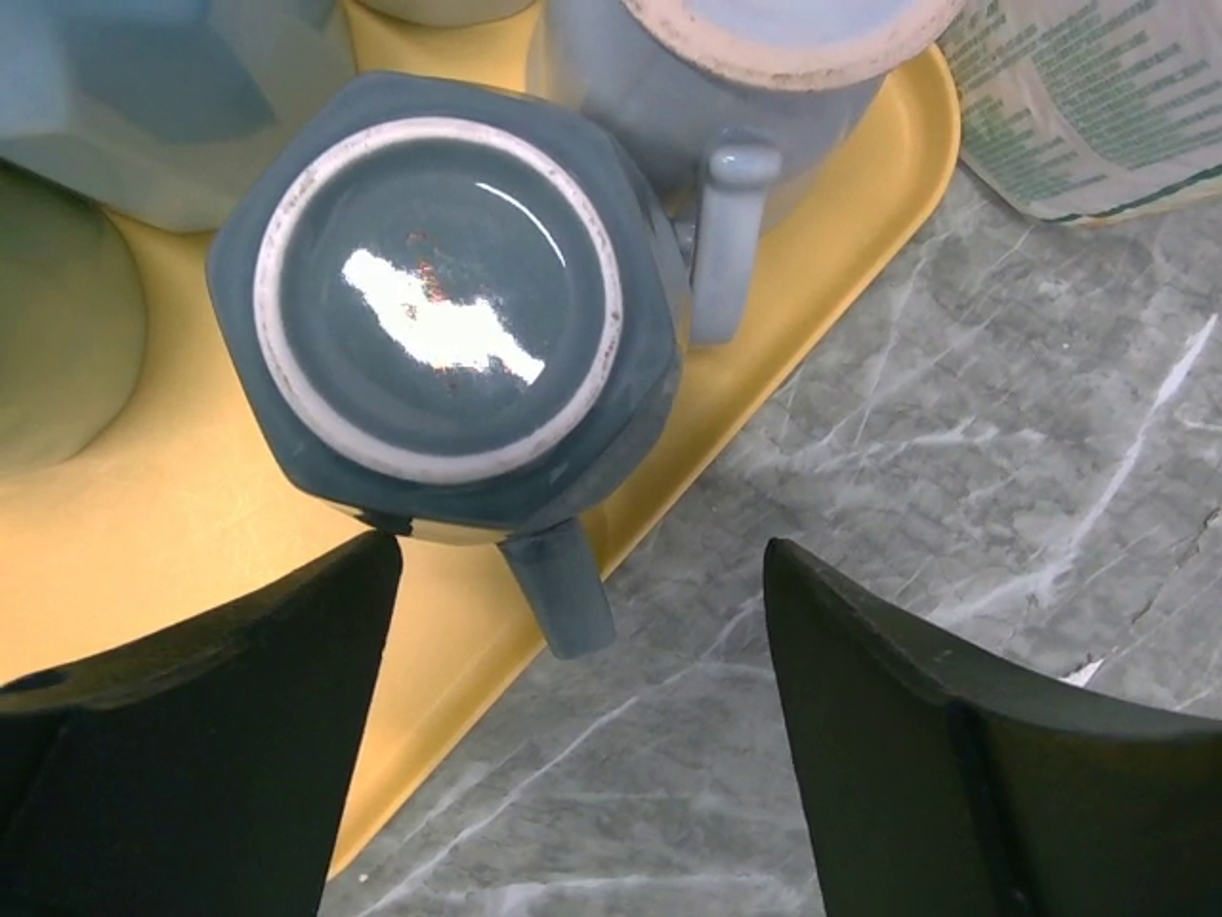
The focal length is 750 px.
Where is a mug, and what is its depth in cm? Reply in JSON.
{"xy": [451, 297], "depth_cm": 9.6}
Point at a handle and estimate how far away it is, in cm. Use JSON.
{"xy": [554, 564], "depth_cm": 13.9}
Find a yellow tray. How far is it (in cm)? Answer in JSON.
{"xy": [172, 516], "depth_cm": 20.4}
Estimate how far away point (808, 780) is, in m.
0.116
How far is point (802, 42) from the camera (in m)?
0.114
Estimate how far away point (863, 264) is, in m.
0.206
